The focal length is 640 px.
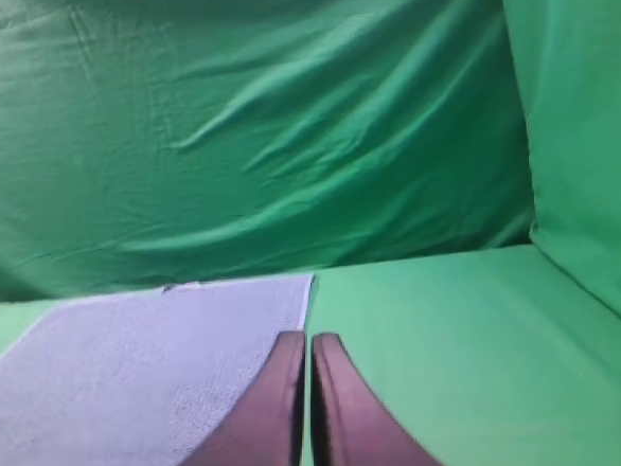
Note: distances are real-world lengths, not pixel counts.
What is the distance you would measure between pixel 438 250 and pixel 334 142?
19.2 cm

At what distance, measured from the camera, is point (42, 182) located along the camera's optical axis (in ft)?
2.953

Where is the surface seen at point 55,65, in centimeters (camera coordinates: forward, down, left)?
(81.5, -21.1, 32.1)

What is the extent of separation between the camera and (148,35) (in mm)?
785

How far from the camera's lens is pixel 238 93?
0.806 metres

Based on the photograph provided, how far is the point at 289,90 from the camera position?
79.5 cm

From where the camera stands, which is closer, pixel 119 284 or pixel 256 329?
pixel 256 329

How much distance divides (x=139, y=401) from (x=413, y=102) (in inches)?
18.28

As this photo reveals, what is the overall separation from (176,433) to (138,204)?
455 millimetres

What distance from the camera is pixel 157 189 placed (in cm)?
88.1

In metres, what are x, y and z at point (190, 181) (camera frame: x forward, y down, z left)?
(0.869, -0.070, 0.163)

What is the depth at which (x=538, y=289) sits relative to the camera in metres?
0.648

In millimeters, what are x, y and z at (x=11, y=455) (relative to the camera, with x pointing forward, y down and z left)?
(522, 183, 245)

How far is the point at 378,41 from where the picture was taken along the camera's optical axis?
756mm

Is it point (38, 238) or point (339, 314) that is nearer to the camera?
point (339, 314)

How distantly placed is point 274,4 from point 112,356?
433 millimetres

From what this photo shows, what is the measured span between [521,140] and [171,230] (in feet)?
1.558

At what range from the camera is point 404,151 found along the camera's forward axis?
0.803 metres

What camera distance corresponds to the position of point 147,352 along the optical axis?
2.082 feet

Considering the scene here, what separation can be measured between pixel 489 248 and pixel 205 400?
0.437 metres
